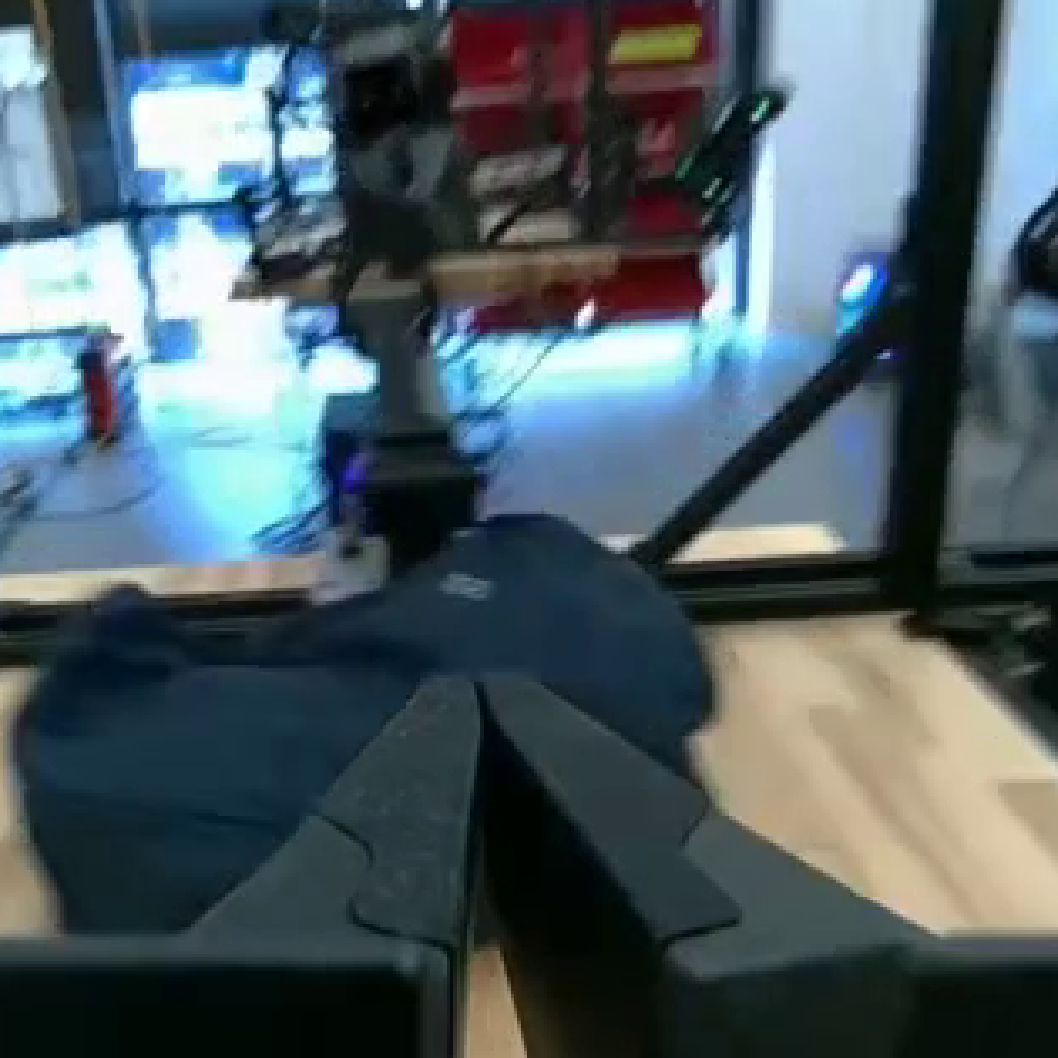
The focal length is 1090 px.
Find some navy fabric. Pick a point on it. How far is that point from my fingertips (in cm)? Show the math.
Where the fingertips would meet: pixel (488, 733), depth ≈ 11.0 cm
Navy fabric: pixel (189, 737), depth ≈ 58.3 cm
Forward = object depth - fingertip depth = 58.3 - 11.0 = 47.3 cm
Right of the fingertips ≈ -11.6 cm
Down from the fingertips ≈ 8.5 cm
Distance = sqrt(forward^2 + right^2 + down^2) = sqrt(47.3^2 + (-11.6)^2 + 8.5^2) = 49.4 cm
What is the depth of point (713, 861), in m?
0.067
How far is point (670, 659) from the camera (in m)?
0.595
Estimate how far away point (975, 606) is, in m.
0.794
